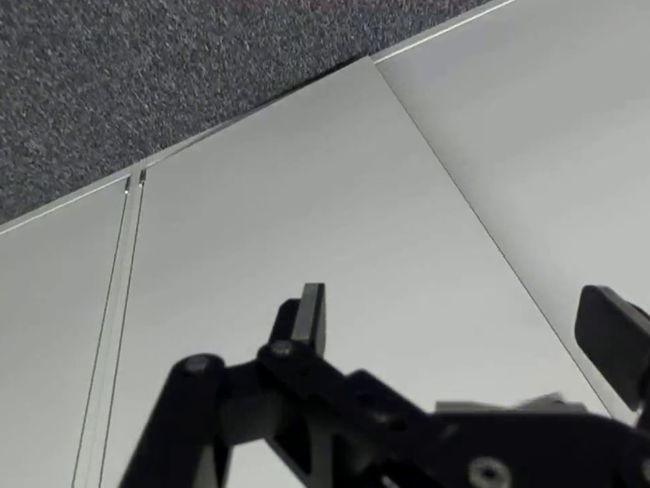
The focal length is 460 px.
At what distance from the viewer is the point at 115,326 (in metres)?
0.859

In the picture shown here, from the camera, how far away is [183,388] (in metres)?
0.106

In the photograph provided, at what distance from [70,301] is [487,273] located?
806 millimetres

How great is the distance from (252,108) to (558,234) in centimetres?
84.8

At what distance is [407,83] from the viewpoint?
39.58 inches

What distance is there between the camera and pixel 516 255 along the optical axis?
24.14 inches

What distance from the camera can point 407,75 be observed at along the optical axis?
1026 mm

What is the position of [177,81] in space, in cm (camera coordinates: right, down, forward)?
(-34.7, -38.5, 112.8)

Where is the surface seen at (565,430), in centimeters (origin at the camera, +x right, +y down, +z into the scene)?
(4.3, 3.3, 8.0)

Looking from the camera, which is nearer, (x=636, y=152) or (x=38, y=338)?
(x=636, y=152)

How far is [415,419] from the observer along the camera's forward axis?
0.086 metres

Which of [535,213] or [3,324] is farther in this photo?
[3,324]

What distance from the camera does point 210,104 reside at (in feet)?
3.875

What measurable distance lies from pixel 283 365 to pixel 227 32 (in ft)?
3.608

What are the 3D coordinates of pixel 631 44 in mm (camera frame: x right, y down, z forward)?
(551, -359, 797)

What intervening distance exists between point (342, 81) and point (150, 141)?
520 mm

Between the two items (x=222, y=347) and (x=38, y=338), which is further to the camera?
(x=38, y=338)

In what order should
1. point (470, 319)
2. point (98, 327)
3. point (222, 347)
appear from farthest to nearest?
1. point (98, 327)
2. point (222, 347)
3. point (470, 319)

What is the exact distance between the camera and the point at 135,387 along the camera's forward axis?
741mm

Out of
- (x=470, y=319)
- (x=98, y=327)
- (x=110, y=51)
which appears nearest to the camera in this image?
(x=470, y=319)

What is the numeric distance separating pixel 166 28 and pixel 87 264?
54.0 centimetres

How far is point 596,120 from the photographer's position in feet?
2.328

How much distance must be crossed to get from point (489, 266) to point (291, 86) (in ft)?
2.542
